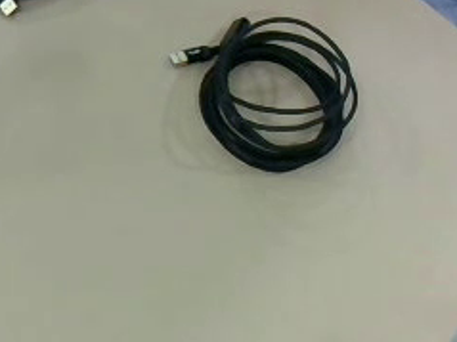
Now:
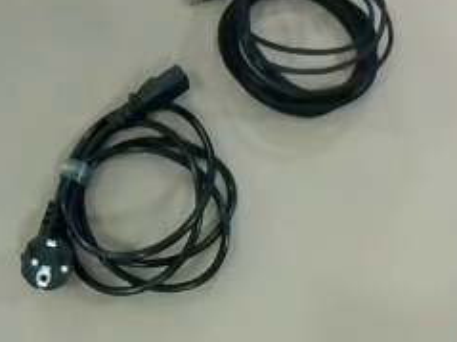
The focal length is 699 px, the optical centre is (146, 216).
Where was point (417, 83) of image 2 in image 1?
[380, 144]
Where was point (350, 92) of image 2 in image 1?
[318, 150]
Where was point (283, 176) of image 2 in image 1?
[254, 225]
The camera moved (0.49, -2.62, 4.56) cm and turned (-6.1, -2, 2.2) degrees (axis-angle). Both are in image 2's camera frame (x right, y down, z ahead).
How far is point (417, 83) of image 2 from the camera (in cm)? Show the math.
Same point in image 1: (380, 144)
Lens distortion: too large to triangulate
Estimated depth ~ 51.3 cm
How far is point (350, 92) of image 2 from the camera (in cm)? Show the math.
Same point in image 1: (318, 150)
Lens distortion: too large to triangulate
Estimated depth ~ 48.7 cm
